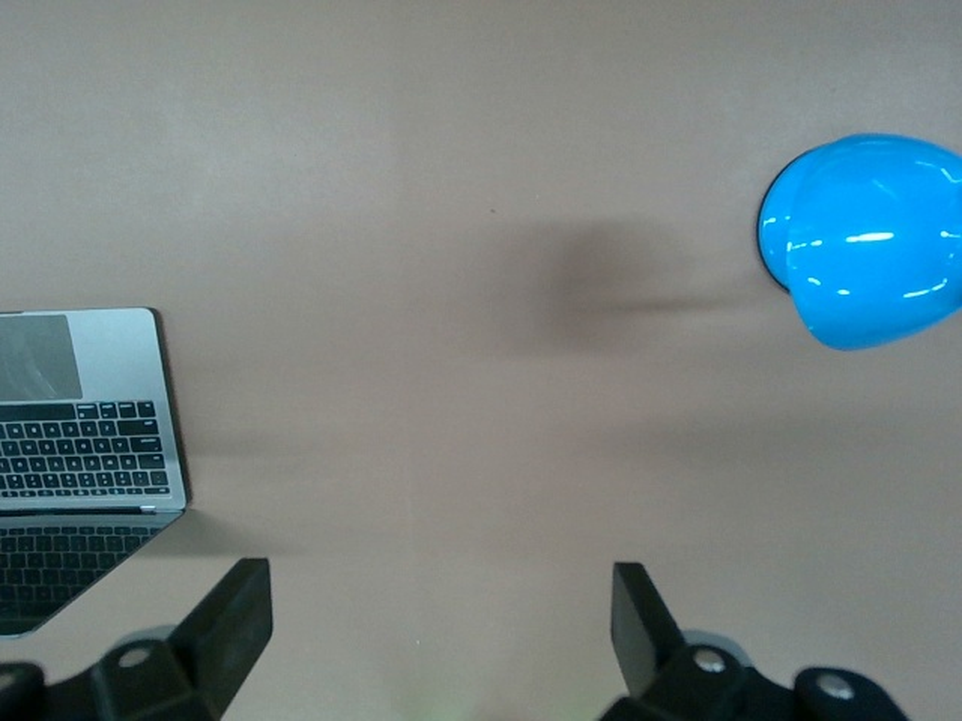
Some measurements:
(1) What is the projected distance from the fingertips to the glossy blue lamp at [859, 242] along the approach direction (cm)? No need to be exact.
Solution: 15 cm
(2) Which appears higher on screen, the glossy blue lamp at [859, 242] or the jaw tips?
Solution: the glossy blue lamp at [859, 242]
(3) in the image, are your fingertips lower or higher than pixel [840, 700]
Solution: higher
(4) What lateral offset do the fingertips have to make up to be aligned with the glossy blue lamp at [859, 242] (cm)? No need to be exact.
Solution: right: 21 cm
